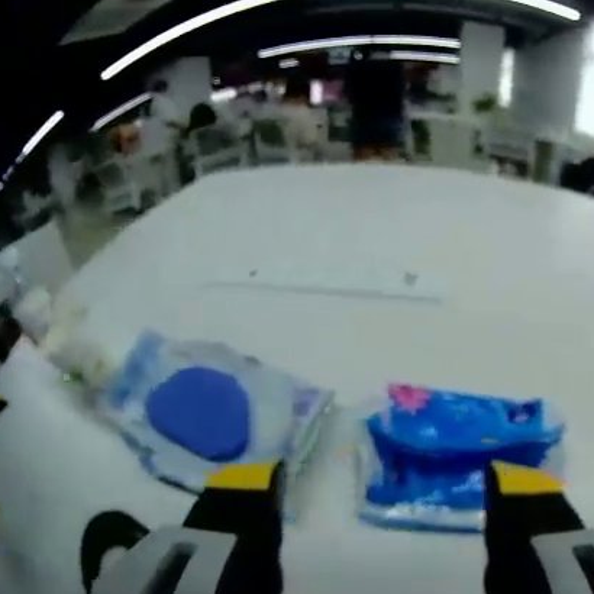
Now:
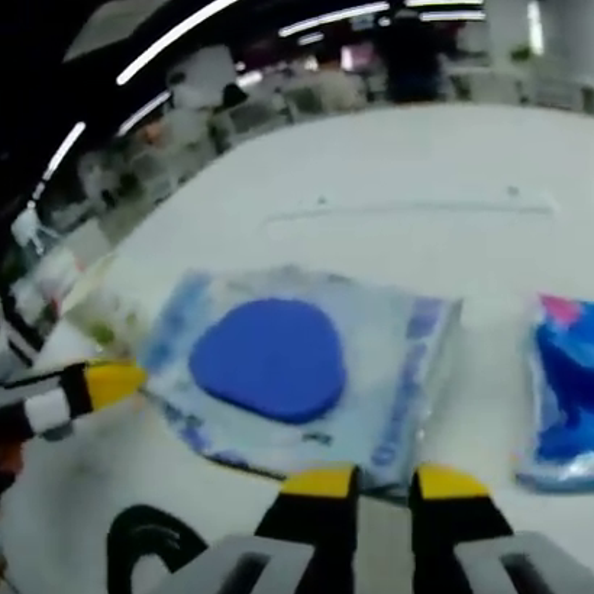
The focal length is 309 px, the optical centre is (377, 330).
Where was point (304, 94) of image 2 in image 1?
[268, 127]
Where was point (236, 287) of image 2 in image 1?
[180, 353]
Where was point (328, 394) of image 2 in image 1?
[238, 444]
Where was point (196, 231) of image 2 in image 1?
[150, 279]
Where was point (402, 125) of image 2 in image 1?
[341, 189]
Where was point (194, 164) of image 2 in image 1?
[157, 181]
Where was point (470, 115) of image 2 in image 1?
[412, 180]
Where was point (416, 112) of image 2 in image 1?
[360, 172]
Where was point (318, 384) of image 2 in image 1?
[232, 436]
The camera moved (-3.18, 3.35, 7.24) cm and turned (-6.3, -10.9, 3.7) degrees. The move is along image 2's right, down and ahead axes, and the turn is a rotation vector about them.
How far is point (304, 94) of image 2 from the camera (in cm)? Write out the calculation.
In image 1: (268, 127)
Lens distortion: too large to triangulate
Estimated depth: about 168.3 cm
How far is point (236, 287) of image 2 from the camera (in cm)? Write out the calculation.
In image 1: (180, 353)
Lens distortion: too large to triangulate
Estimated depth: about 20.8 cm
